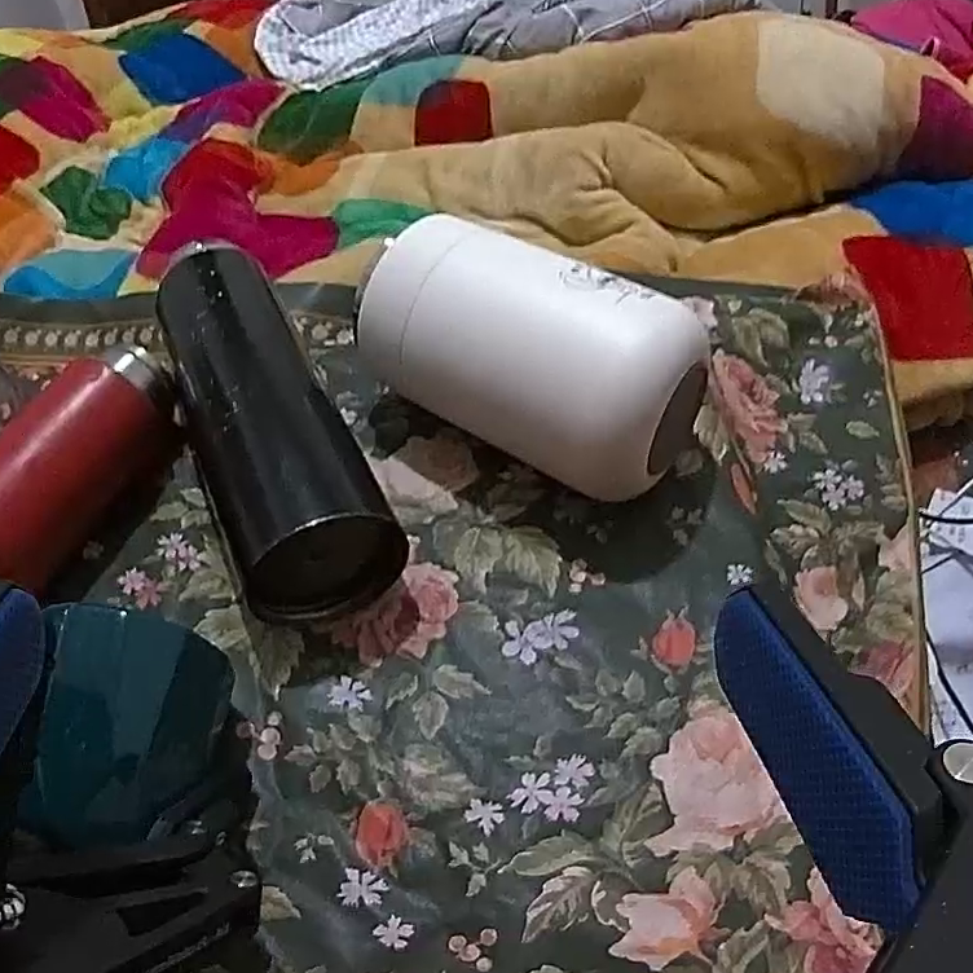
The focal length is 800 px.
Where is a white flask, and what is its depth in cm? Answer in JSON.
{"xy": [573, 368], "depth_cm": 27.5}
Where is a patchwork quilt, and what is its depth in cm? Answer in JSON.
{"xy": [26, 163], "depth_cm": 77.9}
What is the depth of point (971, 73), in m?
0.76
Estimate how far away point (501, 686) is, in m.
0.26
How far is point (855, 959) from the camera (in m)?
0.16
